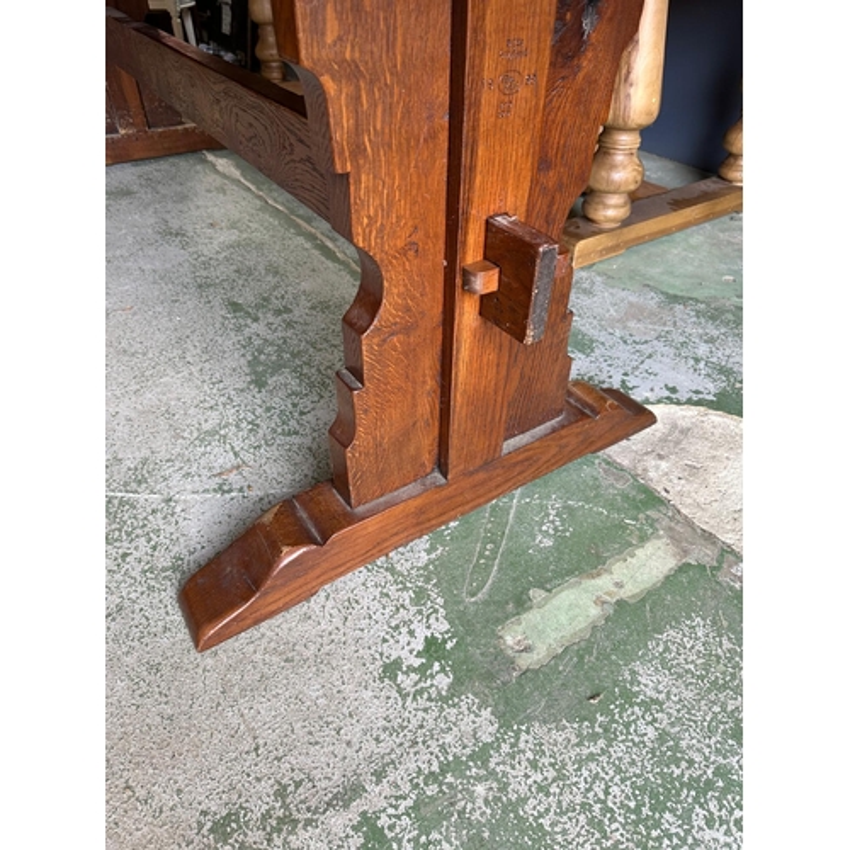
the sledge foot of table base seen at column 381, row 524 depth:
4.4 feet
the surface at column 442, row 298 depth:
4.1 feet
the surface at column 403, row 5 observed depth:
3.4 feet
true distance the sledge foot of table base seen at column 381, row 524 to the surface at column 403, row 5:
2.1 feet
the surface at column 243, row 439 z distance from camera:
5.3 feet
